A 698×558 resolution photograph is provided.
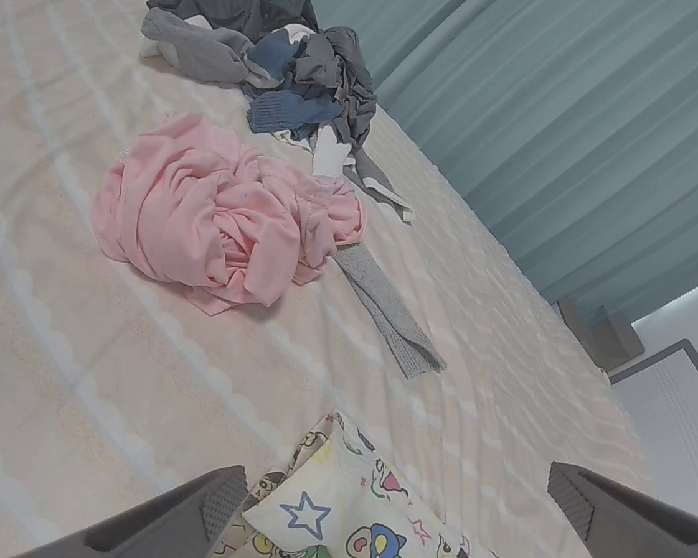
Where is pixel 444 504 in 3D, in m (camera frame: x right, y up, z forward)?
(0.095, -0.236, 0.277)

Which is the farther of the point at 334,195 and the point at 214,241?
the point at 334,195

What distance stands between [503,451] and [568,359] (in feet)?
2.126

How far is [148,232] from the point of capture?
0.730ft

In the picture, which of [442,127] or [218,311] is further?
[442,127]

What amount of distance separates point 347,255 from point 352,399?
188 mm

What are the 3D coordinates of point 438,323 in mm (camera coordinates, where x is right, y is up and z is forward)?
(137, -68, 478)

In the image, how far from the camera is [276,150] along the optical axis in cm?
48.7

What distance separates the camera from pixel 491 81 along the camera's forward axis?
1162 mm

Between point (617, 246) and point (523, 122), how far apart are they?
2.446 ft

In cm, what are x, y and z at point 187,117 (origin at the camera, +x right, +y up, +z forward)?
(-15.9, 15.7, 28.7)

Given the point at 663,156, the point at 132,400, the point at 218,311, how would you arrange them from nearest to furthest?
the point at 132,400
the point at 218,311
the point at 663,156

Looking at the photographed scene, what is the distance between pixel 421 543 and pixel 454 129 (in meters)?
1.466

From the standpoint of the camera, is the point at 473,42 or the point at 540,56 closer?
the point at 540,56

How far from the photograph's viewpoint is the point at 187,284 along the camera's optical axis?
0.243 meters

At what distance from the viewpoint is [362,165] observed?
0.617 m

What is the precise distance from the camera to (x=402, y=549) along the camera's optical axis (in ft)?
0.604

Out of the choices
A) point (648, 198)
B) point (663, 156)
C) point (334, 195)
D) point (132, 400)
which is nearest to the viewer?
point (132, 400)

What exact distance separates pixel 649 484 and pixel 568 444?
41.8cm

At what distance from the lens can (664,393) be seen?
0.878m

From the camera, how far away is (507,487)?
356mm

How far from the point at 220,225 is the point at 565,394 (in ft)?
2.895

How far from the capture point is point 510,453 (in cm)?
40.8
